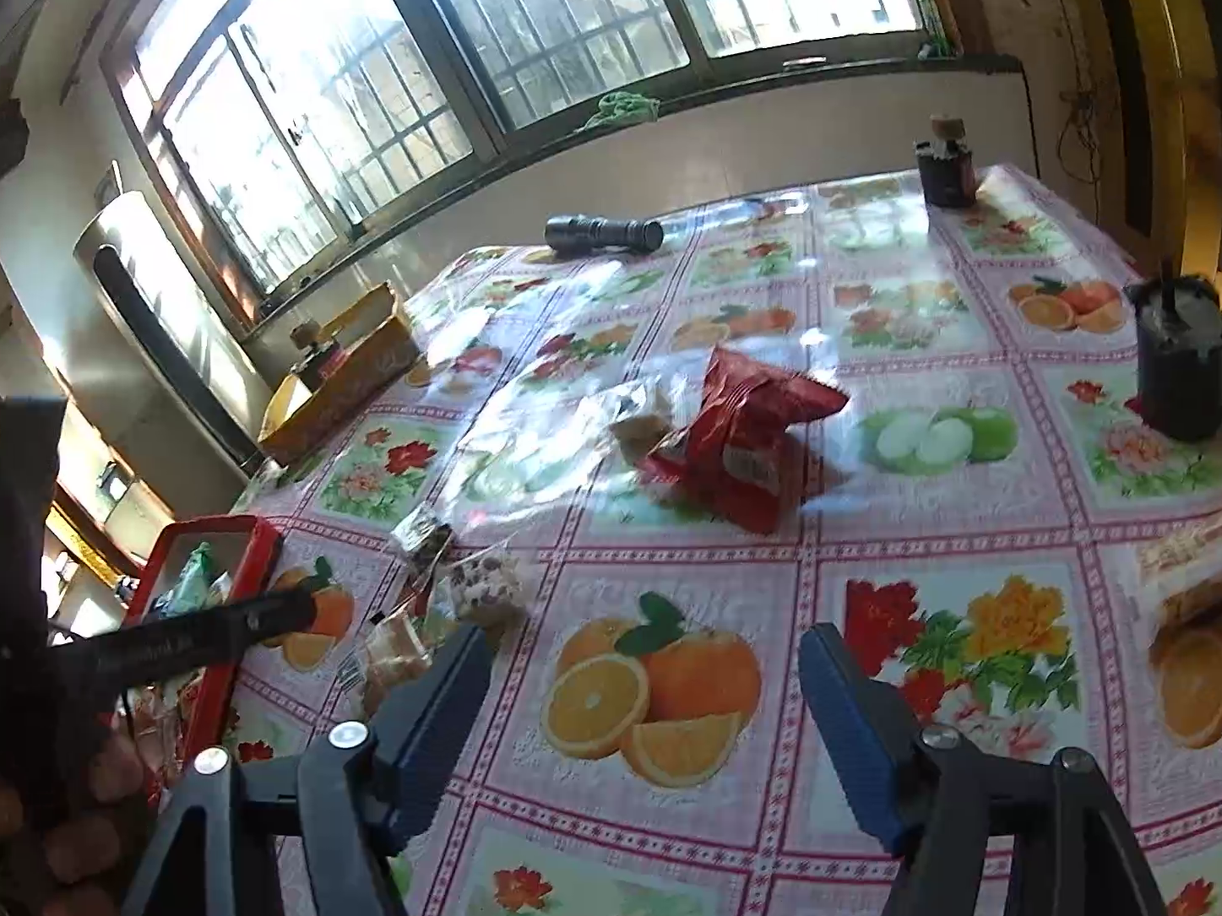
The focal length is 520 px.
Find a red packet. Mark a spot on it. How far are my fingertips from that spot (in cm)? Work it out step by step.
Where the fingertips would meet: at (646, 642), depth ≈ 12.9 cm
Red packet: at (725, 458), depth ≈ 22.2 cm
Forward = object depth - fingertip depth = 22.2 - 12.9 = 9.3 cm
Right of the fingertips ≈ 3.5 cm
Down from the fingertips ≈ -5.4 cm
Straight-line distance = √(forward² + right² + down²) = √(9.3² + 3.5² + (-5.4)²) = 11.3 cm
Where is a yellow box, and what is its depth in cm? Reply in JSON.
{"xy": [298, 420], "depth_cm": 39.1}
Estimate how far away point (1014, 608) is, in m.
0.151
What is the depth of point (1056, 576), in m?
0.150
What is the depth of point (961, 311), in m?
0.268
